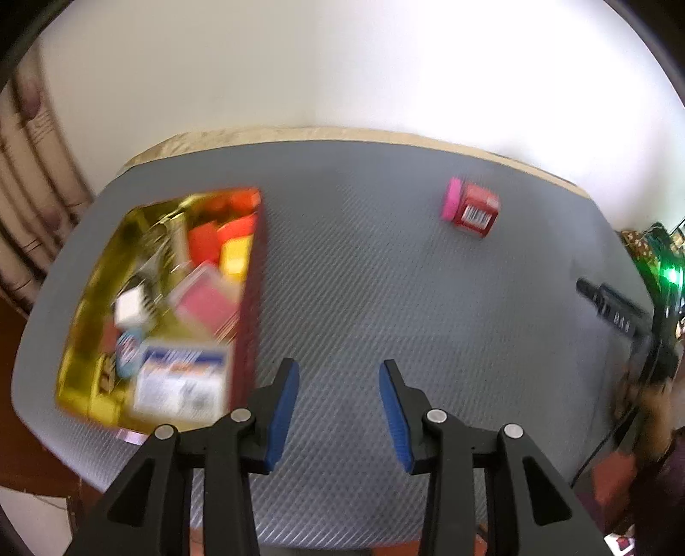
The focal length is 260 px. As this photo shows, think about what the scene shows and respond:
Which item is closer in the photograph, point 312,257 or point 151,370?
point 151,370

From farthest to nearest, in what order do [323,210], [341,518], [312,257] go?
[323,210] → [312,257] → [341,518]

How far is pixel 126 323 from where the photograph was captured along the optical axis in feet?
0.563

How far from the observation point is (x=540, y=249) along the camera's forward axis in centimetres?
27.8

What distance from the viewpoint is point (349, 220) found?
283 millimetres

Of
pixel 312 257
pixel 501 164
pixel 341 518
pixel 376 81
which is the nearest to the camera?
pixel 341 518

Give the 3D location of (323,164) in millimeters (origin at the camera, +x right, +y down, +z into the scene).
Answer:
(-23, -189, 352)

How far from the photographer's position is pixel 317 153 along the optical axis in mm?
371

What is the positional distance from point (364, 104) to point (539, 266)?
40.4 centimetres

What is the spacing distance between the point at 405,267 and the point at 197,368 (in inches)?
7.91

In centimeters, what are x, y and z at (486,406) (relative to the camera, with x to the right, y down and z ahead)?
(12.0, 9.2, 17.6)

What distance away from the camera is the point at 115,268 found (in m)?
0.207

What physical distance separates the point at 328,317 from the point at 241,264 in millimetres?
86

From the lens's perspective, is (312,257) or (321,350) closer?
(321,350)

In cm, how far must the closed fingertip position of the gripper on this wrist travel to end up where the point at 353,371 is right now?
6.8

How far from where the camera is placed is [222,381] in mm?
147

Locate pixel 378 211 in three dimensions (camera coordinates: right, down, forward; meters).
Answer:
(0.046, -0.095, 0.294)

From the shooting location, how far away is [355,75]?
0.347 m

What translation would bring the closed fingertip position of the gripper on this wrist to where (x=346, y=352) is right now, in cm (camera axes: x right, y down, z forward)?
(0.7, 1.1, 7.1)

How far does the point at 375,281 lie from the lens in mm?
239

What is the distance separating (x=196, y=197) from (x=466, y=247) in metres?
0.302

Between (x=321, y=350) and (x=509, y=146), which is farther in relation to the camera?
(x=509, y=146)

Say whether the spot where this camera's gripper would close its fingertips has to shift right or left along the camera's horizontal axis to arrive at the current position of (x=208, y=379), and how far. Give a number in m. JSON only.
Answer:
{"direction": "left", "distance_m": 0.083}

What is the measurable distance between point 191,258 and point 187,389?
0.133 m

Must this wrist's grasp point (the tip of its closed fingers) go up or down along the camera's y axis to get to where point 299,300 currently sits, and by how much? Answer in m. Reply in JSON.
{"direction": "up", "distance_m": 0.029}

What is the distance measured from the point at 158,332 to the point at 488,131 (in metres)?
0.648

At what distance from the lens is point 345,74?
344 millimetres
